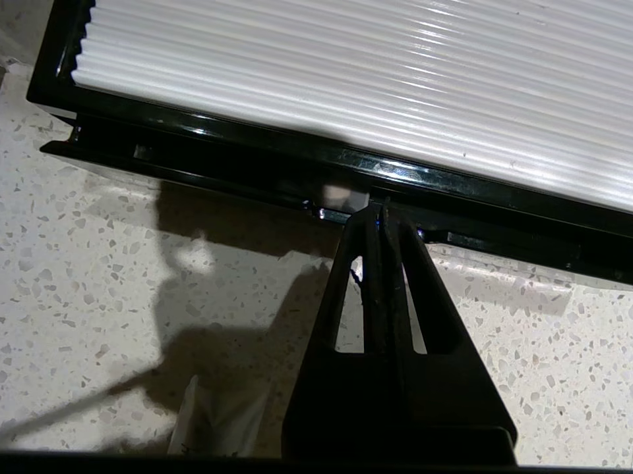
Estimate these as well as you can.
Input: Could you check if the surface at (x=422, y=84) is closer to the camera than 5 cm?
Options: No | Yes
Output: No
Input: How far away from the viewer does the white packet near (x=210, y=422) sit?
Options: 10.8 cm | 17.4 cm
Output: 17.4 cm
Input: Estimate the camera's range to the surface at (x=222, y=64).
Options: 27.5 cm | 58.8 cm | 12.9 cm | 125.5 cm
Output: 12.9 cm
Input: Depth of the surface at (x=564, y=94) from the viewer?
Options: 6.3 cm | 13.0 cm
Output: 13.0 cm
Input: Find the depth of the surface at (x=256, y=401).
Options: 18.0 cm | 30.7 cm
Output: 18.0 cm
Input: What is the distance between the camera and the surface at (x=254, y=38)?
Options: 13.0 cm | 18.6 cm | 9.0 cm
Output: 13.0 cm
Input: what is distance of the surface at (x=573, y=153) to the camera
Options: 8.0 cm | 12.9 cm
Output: 12.9 cm
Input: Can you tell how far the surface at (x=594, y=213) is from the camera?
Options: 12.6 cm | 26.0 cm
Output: 12.6 cm
